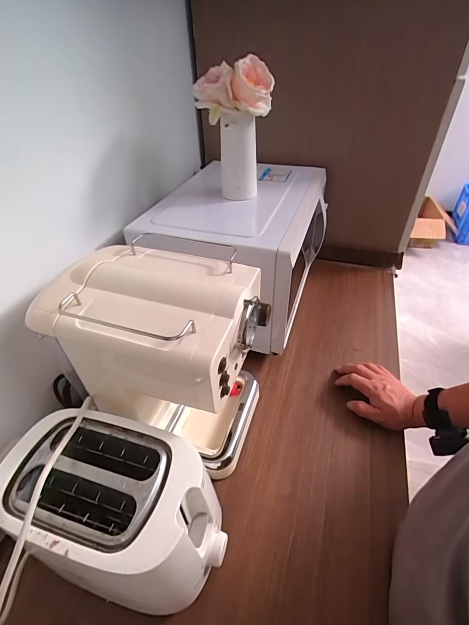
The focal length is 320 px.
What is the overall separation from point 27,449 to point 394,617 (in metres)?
0.439

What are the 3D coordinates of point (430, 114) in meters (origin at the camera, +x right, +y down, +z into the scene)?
(0.587, -0.593, 0.941)

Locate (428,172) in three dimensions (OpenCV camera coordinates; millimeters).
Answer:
(479, -348, 781)

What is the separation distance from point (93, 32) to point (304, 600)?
982 millimetres

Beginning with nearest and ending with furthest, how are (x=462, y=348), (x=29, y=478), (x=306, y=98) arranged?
(x=29, y=478), (x=306, y=98), (x=462, y=348)

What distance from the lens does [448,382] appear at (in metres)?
1.578

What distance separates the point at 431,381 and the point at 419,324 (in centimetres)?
40.1

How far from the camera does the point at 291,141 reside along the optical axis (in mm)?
764

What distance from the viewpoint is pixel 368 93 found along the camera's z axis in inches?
32.05

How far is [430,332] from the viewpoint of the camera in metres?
1.775

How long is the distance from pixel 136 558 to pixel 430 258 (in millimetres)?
2722

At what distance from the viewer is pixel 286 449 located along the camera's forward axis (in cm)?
53.4

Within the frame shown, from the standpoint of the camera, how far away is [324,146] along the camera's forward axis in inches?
35.43

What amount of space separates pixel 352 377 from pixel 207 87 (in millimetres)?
556

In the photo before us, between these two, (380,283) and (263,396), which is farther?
(380,283)

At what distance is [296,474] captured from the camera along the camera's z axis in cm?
50.3

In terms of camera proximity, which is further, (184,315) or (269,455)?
(269,455)

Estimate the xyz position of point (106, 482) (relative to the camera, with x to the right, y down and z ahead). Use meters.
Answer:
(-0.133, 0.177, 0.328)

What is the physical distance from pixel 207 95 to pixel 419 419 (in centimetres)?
64.2

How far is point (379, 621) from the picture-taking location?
367mm

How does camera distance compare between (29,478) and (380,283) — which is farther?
(380,283)

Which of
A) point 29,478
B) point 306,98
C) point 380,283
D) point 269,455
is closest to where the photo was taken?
point 29,478

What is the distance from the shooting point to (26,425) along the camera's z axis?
1.690ft
